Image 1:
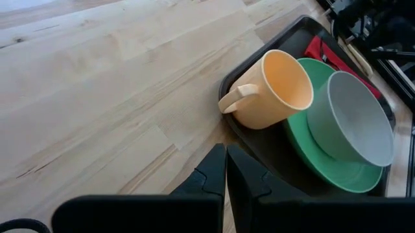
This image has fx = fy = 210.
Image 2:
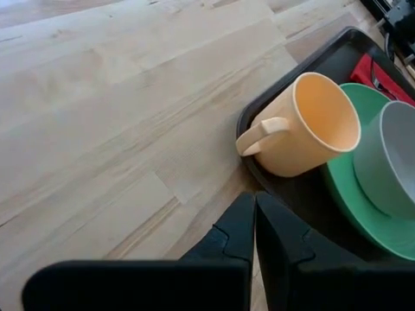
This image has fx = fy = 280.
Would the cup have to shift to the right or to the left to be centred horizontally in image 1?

left

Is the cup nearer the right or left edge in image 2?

right

